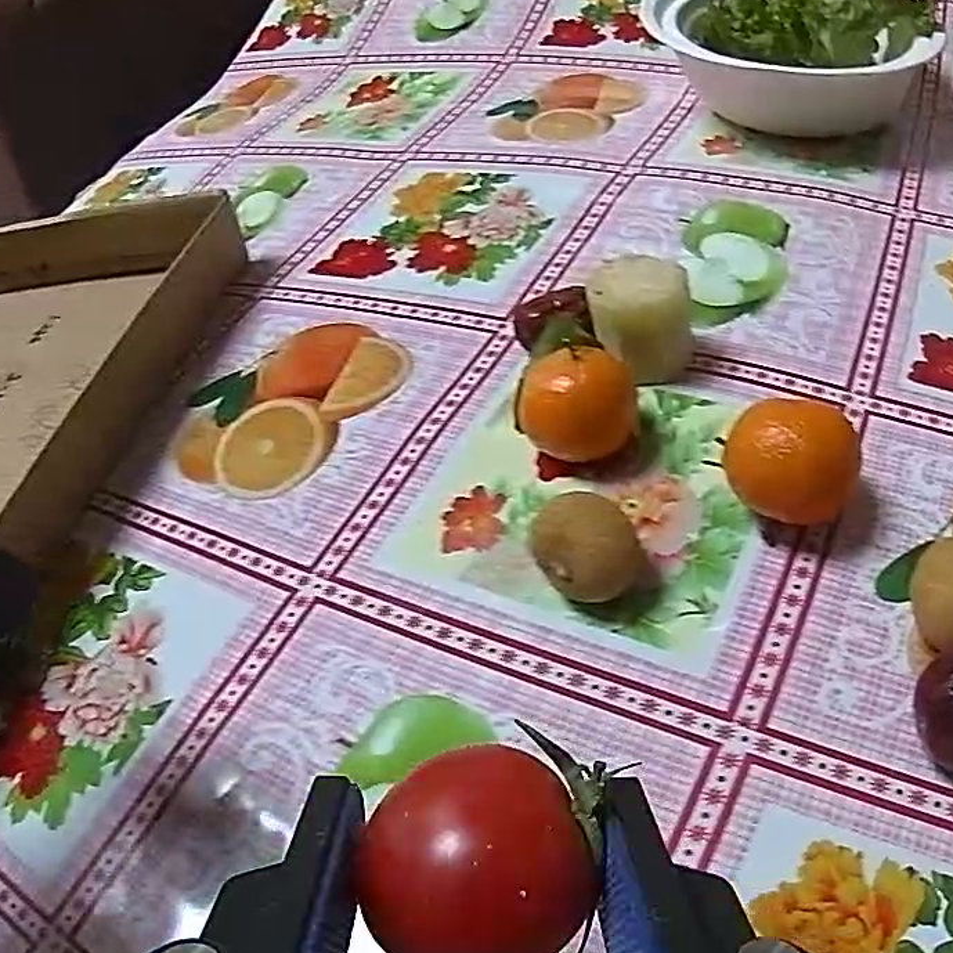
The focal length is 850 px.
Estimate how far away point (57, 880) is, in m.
0.194
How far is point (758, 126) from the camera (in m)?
0.345
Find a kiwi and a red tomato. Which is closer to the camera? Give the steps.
Kiwi: at (589, 551), depth ≈ 20.2 cm
Red tomato: at (475, 863), depth ≈ 10.1 cm
Depths: 10.1 < 20.2
Answer: red tomato
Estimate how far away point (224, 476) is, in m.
0.277
